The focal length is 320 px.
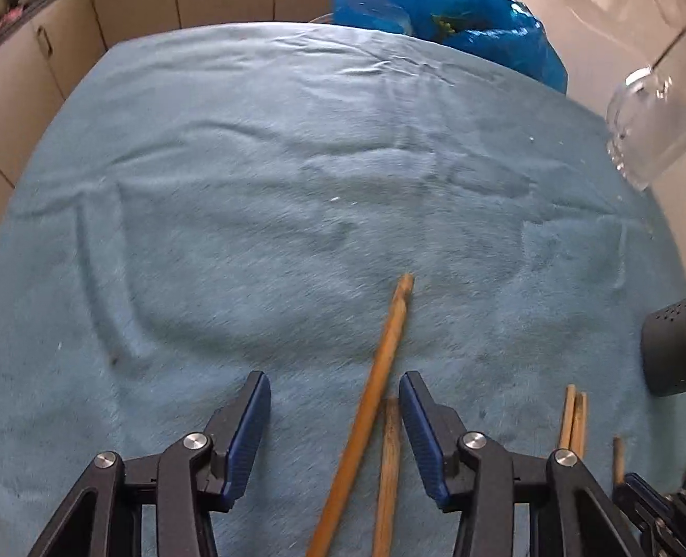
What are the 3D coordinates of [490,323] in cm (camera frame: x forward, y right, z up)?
(15.1, 7.6, -2.2)

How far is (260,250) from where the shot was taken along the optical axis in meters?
0.15

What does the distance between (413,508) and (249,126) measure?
22.4 centimetres

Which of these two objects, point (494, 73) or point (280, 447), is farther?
point (494, 73)

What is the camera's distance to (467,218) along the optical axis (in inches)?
6.89

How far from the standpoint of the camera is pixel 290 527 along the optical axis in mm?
100

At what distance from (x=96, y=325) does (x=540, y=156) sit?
1.078 ft

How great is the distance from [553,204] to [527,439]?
6.61 inches

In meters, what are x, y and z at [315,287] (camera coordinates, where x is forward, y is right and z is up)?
(0.143, -0.012, -0.004)

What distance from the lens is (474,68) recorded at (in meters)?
0.26

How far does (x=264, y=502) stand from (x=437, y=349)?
0.336 feet

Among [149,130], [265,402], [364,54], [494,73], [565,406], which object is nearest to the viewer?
[265,402]

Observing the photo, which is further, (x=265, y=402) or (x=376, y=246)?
(x=376, y=246)

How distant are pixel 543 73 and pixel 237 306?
1.790ft

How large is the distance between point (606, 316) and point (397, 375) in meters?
0.17

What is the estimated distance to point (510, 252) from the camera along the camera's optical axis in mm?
172

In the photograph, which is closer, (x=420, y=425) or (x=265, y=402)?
(x=420, y=425)

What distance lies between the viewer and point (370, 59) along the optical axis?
23.1 cm

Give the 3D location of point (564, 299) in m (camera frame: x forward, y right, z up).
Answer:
(0.168, 0.141, -0.011)

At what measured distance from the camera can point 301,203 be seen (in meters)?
0.16

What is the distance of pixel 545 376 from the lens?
0.478 ft

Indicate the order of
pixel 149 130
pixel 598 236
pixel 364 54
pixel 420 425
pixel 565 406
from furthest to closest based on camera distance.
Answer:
pixel 364 54, pixel 598 236, pixel 149 130, pixel 565 406, pixel 420 425

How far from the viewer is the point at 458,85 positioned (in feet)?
0.78
